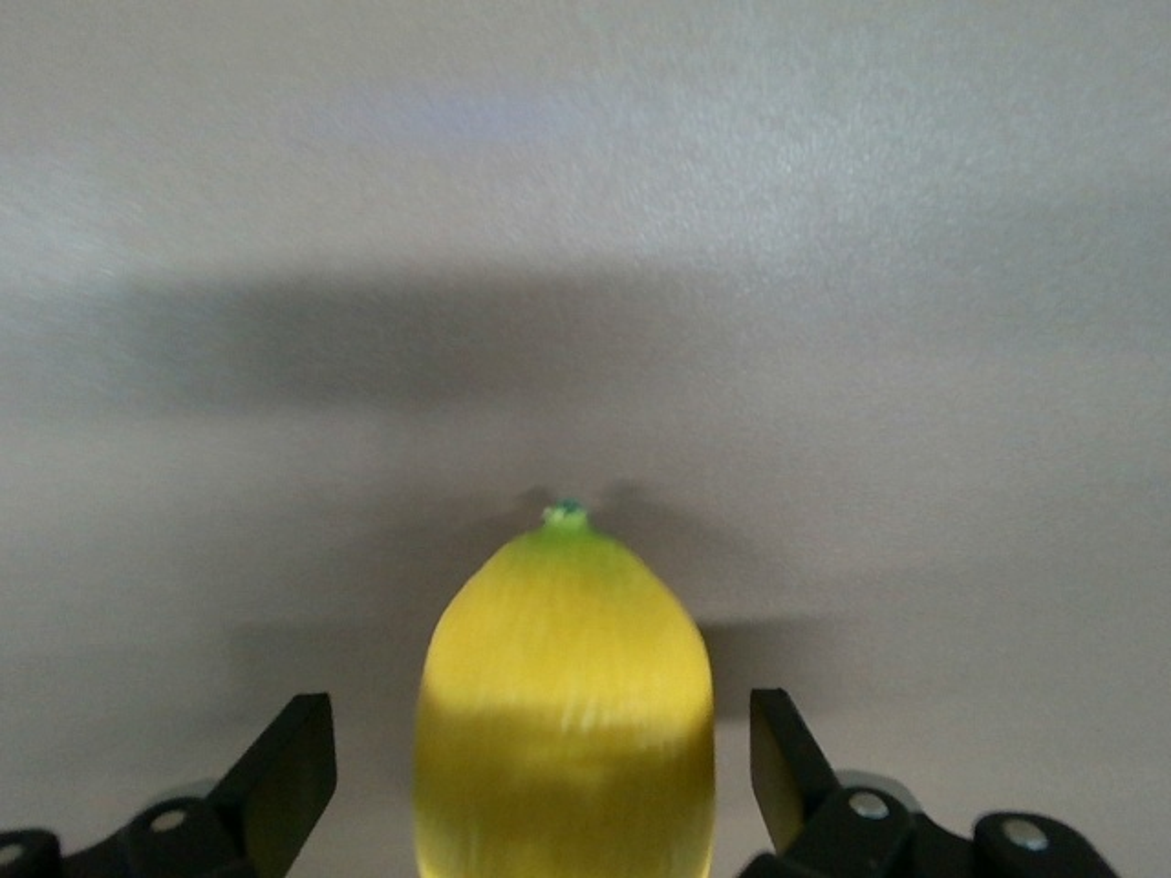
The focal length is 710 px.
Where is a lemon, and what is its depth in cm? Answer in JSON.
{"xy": [568, 767], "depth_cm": 11.5}
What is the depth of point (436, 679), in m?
0.129
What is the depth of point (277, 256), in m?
0.146
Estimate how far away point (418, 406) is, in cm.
15.4
